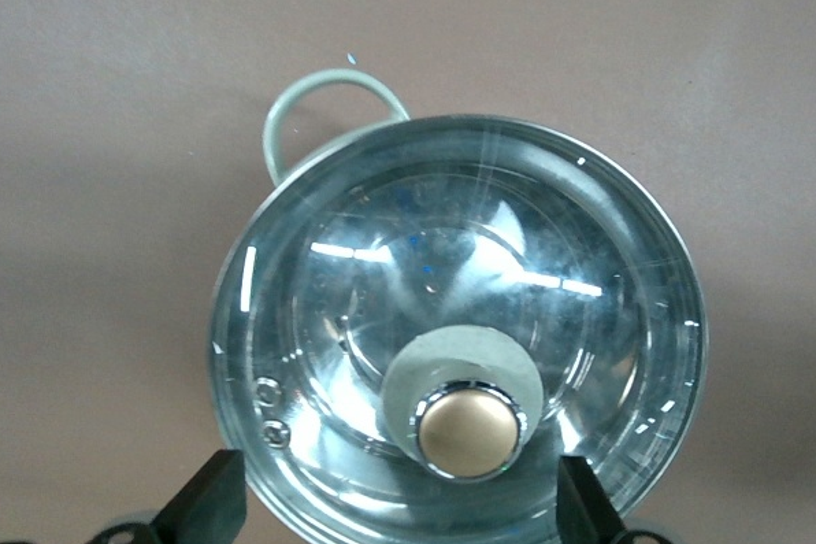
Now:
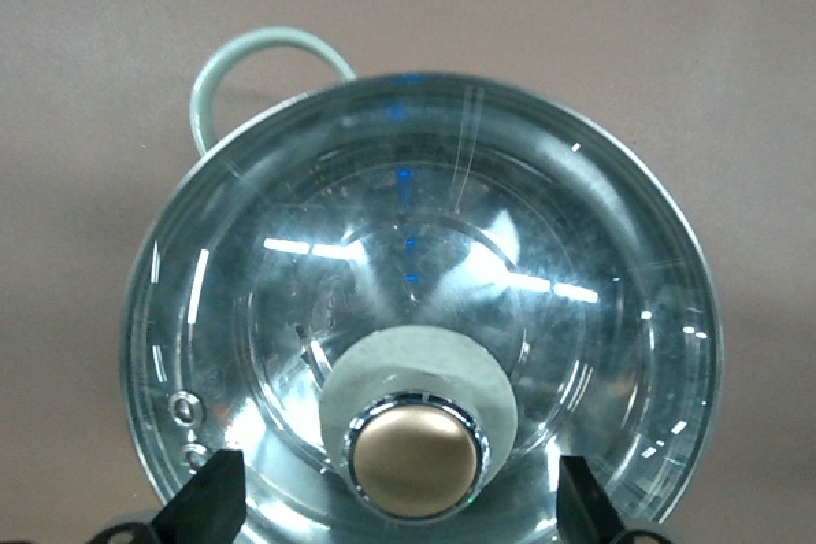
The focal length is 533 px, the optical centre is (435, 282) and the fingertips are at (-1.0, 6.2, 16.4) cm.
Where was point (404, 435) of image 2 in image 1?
[461, 413]
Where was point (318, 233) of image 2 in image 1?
[357, 238]
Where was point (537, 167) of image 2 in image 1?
[547, 183]
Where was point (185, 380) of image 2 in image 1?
[256, 367]
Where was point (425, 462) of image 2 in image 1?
[477, 434]
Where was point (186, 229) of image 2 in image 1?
[261, 244]
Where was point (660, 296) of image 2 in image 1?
[655, 291]
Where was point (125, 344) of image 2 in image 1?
[210, 338]
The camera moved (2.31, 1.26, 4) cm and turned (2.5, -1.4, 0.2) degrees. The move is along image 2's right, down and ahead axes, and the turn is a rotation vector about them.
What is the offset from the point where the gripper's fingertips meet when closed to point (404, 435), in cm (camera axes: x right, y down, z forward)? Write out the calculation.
Match in image 1: (461, 413)
Lens distortion: small
Without the rotation = (461, 413) rotated by (-2.5, 1.4, -0.2) degrees = (475, 438)
Shift in x = 475 - 404 = 71 px
Pixels from centre = 475 - 435 = 40 px
Depth = (focal length * move right - pixels from centre * move ahead) / shift = (533 * 2.31 - 40 * 4) / 71 = (1231.23 - 160) / 71 = 1071.23 / 71 = 15.1 cm
Right of the camera = (x - centre x) * depth / focal length = (404 - 435) * 15.1 / 533 = -0.9 cm
Down from the camera = (y - centre y) * depth / focal length = (435 - 282) * 15.1 / 533 = 4.3 cm
Offset = (right, down, depth) - fingertips = (-0.9, 4.3, 15.1) - (-1.0, 6.2, 16.4) = (0.1, -1.9, -1.3) cm
If I closed now, would that point be between the fingertips? no
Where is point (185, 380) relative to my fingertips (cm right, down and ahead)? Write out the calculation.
Match in image 1: (256, 367)
Lens distortion: small
Without the rotation = (256, 367) rotated by (-2.5, 1.4, -0.2) degrees = (269, 391)
Shift in x = 269 - 185 = 84 px
Pixels from centre = 269 - 435 = -166 px
Depth = (focal length * move right - pixels from centre * move ahead) / shift = (533 * 2.31 - (-166) * 4) / 84 = (1231.23 - (-664)) / 84 = 1895.23 / 84 = 22.6 cm
Right of the camera ≈ -10.7 cm
Down from the camera ≈ 4.2 cm
Offset = (right, down, depth) - fingertips = (-10.7, 4.2, 22.6) - (-1.0, 6.2, 16.4) = (-9.7, -2.0, 6.2) cm
If I closed now, would that point be between the fingertips? no
